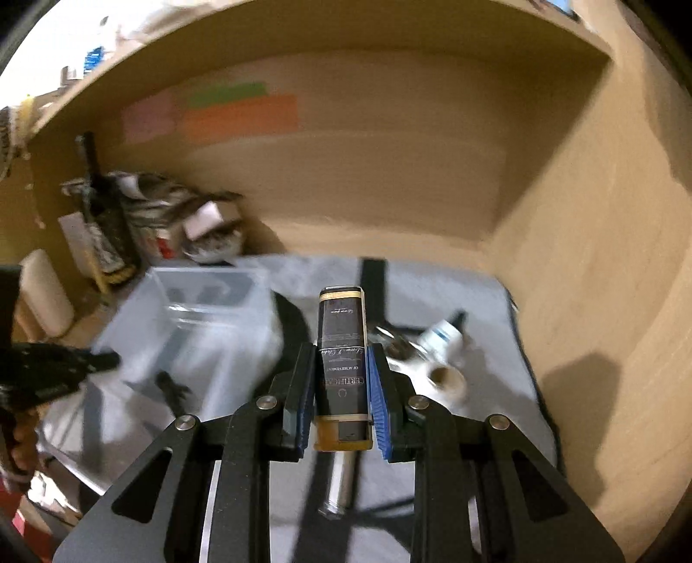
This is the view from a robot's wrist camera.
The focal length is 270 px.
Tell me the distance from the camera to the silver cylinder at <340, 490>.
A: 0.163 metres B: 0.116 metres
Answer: A
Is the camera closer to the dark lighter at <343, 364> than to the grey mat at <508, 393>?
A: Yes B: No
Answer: A
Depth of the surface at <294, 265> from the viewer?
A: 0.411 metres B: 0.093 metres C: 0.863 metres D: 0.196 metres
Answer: A
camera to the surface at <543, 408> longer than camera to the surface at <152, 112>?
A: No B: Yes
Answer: A
